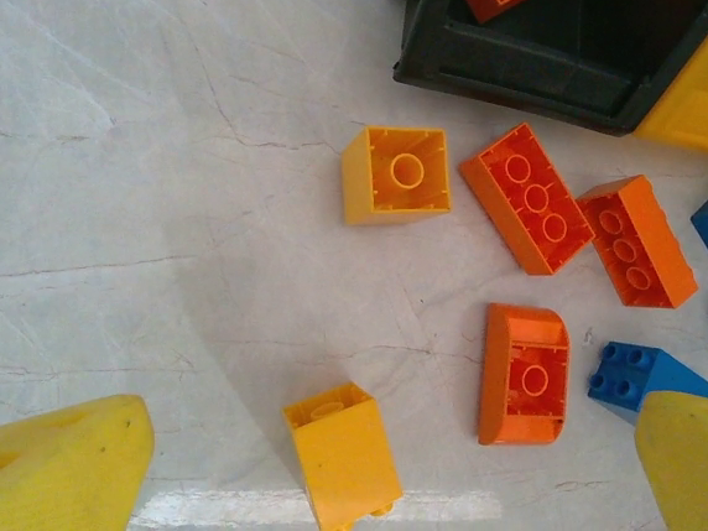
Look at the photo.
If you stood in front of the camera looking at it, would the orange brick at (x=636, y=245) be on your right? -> no
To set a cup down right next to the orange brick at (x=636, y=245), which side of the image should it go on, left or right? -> right
